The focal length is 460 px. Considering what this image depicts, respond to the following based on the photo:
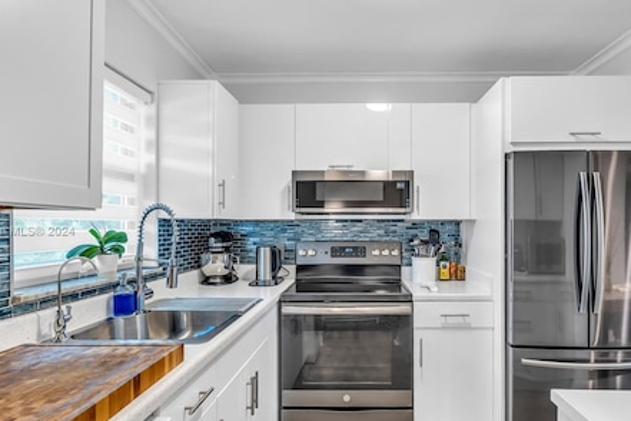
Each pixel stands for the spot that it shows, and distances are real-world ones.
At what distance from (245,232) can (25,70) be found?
238 centimetres

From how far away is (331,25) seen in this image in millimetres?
2665

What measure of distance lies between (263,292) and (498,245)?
4.39 feet

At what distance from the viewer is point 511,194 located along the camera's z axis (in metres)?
2.38

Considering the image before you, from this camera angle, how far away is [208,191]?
8.87 feet

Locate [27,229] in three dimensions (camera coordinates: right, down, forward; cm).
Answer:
(-103, 7, 174)

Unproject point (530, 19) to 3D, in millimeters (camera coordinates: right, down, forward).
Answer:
(1197, -1058, 2525)

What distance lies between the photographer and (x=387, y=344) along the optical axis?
2615mm

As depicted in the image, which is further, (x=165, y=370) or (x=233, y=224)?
(x=233, y=224)

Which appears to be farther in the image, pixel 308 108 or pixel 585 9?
pixel 308 108

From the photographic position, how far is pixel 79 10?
4.53ft

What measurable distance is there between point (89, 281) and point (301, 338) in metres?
1.18

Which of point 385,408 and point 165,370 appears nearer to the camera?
point 165,370

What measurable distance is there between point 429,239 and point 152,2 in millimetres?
2244

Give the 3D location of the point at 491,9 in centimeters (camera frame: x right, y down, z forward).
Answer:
(93, -106, 242)

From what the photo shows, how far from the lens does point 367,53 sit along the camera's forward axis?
10.1ft

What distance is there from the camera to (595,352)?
2271mm

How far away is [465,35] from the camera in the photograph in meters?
2.74

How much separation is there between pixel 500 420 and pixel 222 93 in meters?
2.47

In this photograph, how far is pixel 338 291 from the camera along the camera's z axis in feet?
9.72

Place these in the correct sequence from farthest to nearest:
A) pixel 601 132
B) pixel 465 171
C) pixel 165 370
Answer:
pixel 465 171, pixel 601 132, pixel 165 370

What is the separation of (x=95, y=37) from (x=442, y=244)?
8.44ft

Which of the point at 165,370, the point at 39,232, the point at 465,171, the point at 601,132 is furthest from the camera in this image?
the point at 465,171
